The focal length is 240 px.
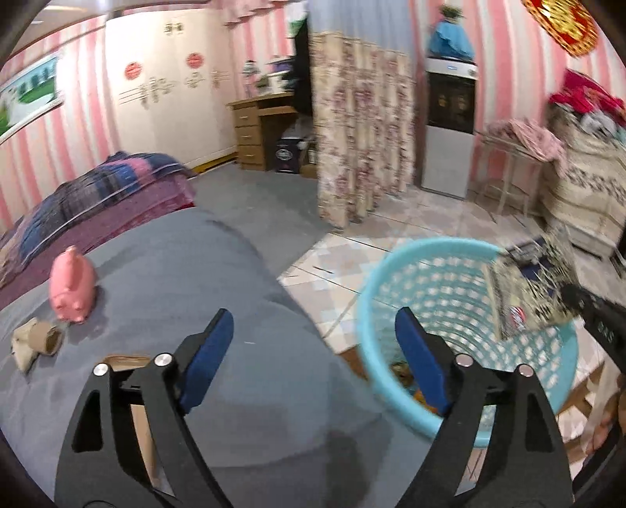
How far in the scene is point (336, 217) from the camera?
1163mm

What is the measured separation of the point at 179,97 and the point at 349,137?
2212mm

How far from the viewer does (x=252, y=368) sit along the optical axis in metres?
0.168

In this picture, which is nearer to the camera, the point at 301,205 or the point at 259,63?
the point at 301,205

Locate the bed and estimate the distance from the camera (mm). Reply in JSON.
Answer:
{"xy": [219, 274], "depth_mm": 258}

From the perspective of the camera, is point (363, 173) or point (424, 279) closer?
point (424, 279)

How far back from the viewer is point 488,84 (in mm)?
1126

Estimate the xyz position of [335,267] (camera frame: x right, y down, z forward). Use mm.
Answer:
(95, 81, 1026)

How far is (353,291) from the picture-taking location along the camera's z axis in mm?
905

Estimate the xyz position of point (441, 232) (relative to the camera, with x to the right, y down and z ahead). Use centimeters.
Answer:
(69.9, -9.0, 118.7)

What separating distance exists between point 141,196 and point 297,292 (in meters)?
0.874

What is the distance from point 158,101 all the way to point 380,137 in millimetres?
2260

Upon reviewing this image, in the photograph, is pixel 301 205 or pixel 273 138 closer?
pixel 301 205

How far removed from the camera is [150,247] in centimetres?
31.0

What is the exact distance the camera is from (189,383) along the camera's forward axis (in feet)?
0.201

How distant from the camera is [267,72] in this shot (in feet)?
6.559

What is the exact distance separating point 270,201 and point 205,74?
199.0cm

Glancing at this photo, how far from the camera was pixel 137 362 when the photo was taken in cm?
15.8
